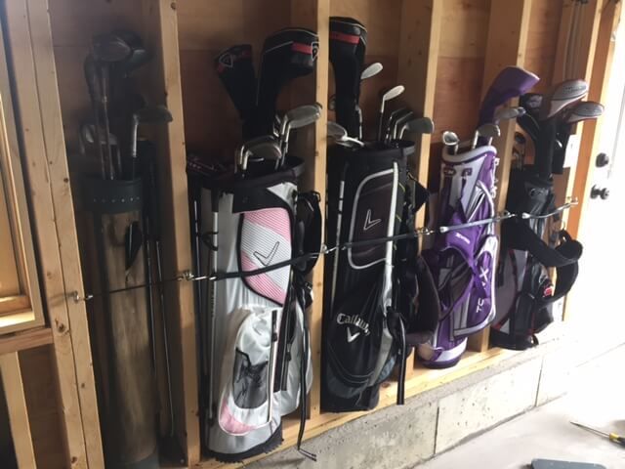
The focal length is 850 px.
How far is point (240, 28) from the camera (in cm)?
253.6
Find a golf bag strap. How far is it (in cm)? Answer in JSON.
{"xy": [303, 361], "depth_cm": 263.5}
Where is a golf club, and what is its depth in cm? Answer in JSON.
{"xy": [104, 61], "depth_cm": 220.5}
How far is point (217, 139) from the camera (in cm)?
261.2
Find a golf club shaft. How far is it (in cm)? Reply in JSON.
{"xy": [164, 327], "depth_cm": 258.1}
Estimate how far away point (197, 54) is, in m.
2.491
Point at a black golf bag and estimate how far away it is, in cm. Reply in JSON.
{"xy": [253, 303], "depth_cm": 250.8}
